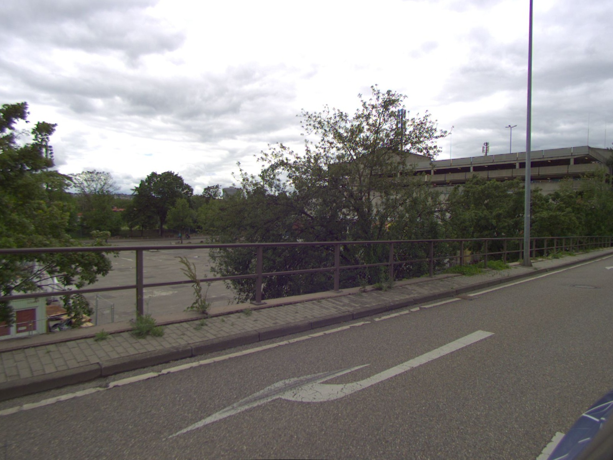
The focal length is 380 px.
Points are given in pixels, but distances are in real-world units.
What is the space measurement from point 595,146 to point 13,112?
79.0 metres

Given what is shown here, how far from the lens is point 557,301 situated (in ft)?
27.5

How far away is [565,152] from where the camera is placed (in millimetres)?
64844

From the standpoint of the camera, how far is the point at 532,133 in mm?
14826

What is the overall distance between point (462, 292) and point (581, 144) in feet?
227

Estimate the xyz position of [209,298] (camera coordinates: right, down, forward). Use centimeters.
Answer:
(-749, 508, 2897)

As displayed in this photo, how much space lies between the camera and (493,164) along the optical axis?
7978 centimetres

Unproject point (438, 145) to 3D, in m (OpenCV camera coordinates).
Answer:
(3.24, -2.00, 9.49)

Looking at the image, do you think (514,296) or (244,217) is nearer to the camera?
(514,296)

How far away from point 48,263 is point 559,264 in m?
17.8

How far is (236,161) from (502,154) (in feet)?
239

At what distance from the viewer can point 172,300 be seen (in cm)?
2832

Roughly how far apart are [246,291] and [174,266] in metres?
38.1

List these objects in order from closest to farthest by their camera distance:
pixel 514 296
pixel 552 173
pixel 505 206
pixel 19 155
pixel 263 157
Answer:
1. pixel 19 155
2. pixel 514 296
3. pixel 263 157
4. pixel 505 206
5. pixel 552 173

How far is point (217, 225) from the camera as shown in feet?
36.4

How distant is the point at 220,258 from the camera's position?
35.5 ft

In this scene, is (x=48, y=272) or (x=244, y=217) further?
(x=244, y=217)

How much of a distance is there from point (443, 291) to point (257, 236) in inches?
201

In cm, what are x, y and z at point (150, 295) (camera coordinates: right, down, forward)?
(-1253, 506, 3006)

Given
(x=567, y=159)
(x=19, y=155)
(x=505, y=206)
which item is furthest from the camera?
(x=567, y=159)

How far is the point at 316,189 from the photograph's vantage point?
1065 centimetres

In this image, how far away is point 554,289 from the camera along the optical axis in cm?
1006
